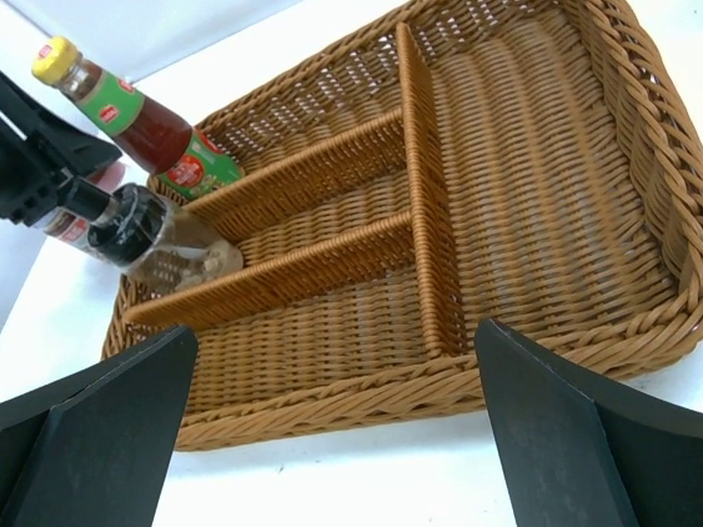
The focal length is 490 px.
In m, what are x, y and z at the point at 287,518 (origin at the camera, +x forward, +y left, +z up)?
(0.299, 0.039, -0.158)

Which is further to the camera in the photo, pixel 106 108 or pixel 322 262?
pixel 106 108

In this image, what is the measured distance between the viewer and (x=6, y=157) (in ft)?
1.18

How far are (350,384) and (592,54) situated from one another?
0.24 metres

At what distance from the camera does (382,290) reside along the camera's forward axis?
0.32m

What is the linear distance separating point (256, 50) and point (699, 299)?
56.4 centimetres

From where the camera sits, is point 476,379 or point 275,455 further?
point 275,455

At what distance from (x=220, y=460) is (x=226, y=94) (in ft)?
1.41

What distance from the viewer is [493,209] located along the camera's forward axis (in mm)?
305

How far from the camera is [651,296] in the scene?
232 millimetres

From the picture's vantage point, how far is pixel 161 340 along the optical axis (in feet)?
0.41

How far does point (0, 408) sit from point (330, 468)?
0.794ft

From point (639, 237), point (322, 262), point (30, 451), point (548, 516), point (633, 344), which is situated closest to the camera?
point (30, 451)

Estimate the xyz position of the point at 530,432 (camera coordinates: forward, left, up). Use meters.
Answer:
(0.104, -0.038, -0.036)

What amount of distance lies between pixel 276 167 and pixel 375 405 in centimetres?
20.2

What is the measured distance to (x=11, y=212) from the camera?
0.40 m

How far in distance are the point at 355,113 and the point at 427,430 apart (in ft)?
0.89

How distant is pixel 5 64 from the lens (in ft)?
2.44

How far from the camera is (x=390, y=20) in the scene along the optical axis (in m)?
0.37

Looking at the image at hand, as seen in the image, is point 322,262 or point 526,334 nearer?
point 526,334

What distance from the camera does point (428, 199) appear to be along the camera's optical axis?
0.912ft

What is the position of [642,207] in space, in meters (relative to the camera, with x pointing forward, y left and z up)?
(0.253, -0.151, 0.029)

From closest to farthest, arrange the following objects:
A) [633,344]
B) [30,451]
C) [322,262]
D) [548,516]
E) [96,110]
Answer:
[30,451], [548,516], [633,344], [322,262], [96,110]
